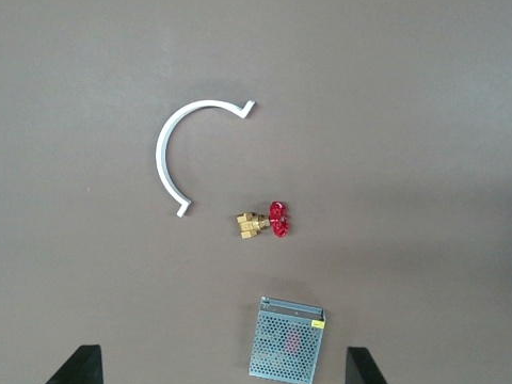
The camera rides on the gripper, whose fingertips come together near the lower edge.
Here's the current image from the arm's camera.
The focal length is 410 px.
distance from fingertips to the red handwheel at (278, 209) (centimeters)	43.3
